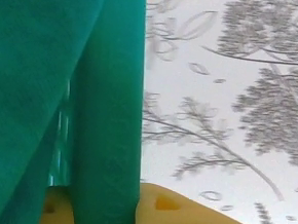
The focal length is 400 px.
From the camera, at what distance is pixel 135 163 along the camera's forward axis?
83 millimetres

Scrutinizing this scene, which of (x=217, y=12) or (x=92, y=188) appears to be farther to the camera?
(x=217, y=12)

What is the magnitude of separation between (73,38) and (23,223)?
0.117 feet

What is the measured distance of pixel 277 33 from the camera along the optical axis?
0.644ft

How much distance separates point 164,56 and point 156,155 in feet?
0.153

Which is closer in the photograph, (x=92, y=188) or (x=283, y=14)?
(x=92, y=188)

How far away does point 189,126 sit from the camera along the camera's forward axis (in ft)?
0.637

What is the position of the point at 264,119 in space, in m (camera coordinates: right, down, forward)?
(0.054, 0.003, 0.199)

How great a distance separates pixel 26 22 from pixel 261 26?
5.68 inches

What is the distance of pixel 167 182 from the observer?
19.5cm

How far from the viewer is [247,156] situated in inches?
7.86

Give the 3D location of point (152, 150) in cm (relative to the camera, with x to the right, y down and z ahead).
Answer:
(0.1, 1.8, 19.2)

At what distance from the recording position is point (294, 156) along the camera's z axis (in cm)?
20.3

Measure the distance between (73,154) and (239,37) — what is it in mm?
132

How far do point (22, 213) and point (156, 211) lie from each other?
26mm

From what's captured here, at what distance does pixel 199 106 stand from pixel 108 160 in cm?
11.7

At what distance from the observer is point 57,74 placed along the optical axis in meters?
0.076

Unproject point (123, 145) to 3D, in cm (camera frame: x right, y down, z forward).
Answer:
(-0.5, 0.7, 8.3)

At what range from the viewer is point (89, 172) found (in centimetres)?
8.1

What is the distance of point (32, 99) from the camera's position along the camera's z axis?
0.237 ft

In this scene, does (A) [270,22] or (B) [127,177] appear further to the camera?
(A) [270,22]
